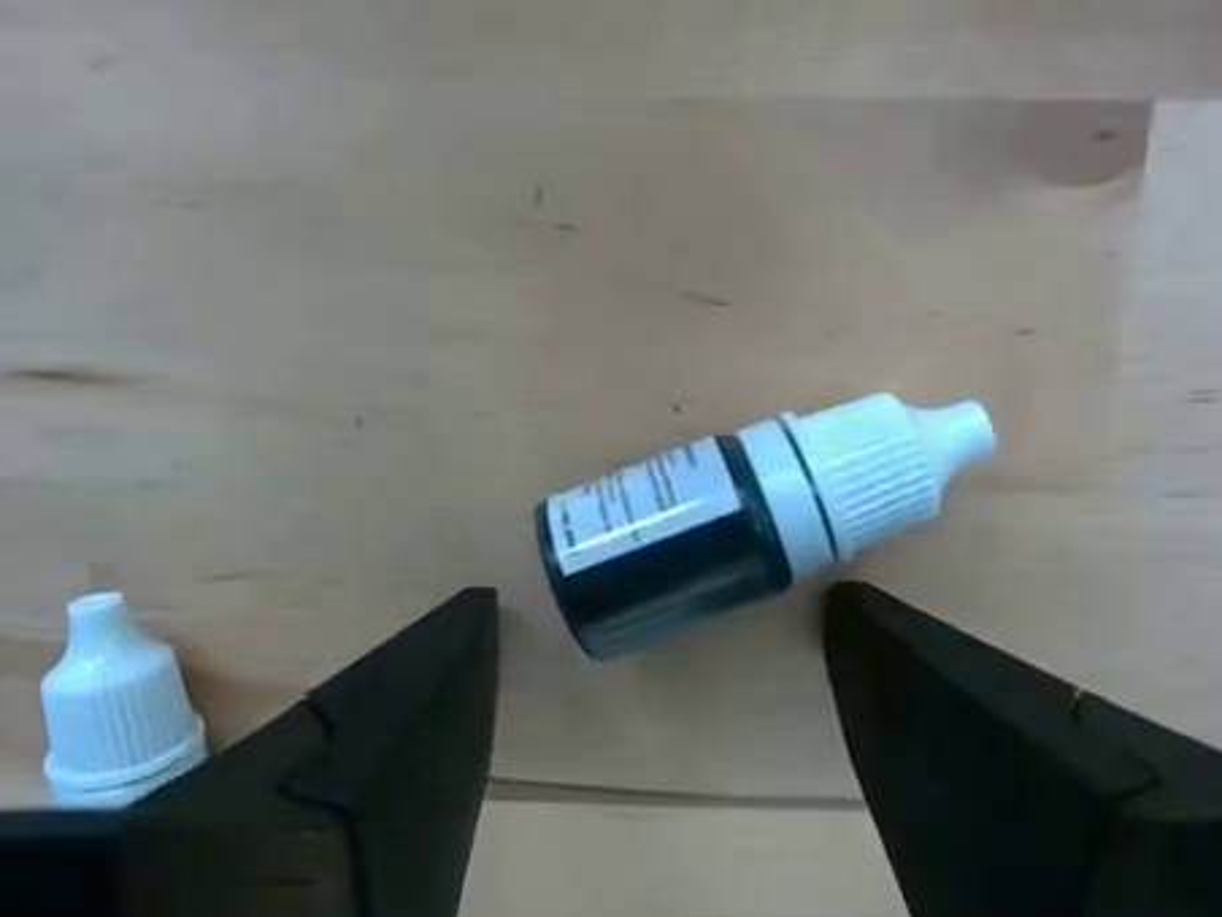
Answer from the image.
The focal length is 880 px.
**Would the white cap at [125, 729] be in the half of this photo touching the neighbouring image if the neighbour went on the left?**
yes

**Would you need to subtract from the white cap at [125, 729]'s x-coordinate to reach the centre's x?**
no

